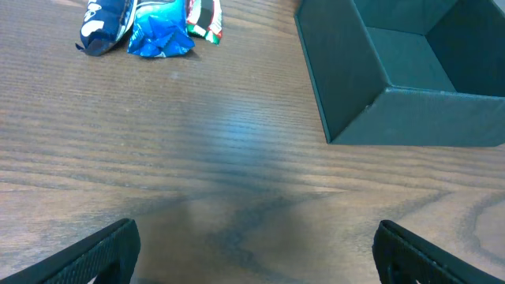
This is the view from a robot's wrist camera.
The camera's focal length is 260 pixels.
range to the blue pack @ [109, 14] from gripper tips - 213 mm
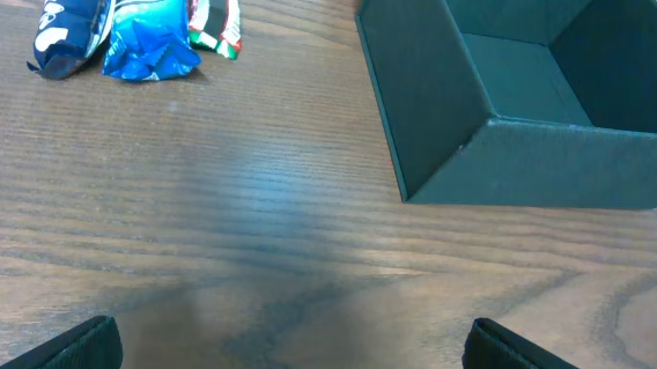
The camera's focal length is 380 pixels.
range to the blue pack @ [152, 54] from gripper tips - 183 mm
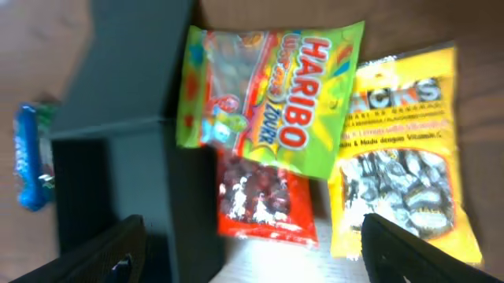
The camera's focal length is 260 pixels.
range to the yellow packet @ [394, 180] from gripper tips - 166 mm
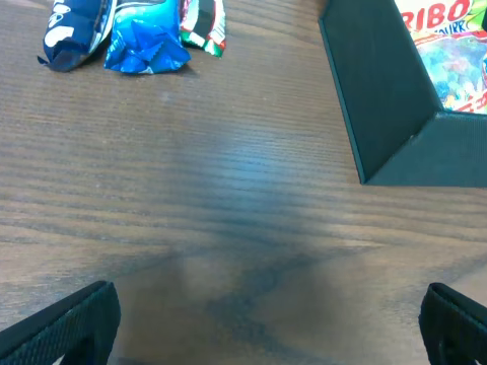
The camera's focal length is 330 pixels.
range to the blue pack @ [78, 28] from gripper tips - 206 mm
